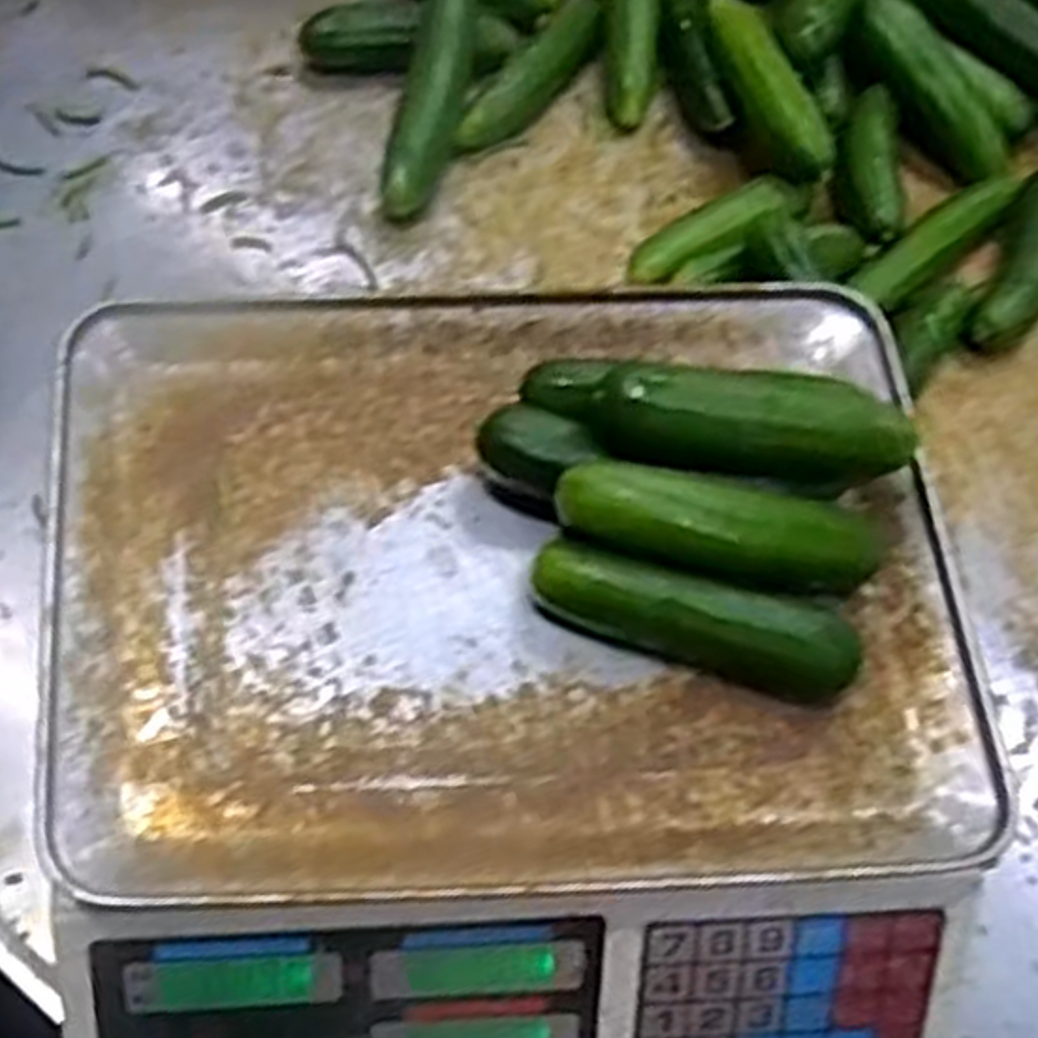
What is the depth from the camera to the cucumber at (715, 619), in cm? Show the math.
Edge pixels: (528, 582), (862, 665)
True span parallel to the image plane ~ 12.3 cm
Apparent span = sqrt((862 - 528)**2 + (665 - 582)**2) = 344 px
Focal length ~ 1260 px
Depth = focal length * true span / apparent span = 1260 * 12.3 / 344 = 45.1 cm
